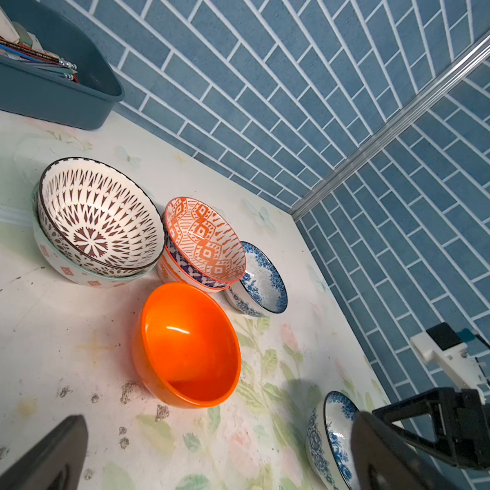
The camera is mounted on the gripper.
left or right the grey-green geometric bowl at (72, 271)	Left
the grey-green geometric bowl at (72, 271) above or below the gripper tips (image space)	Above
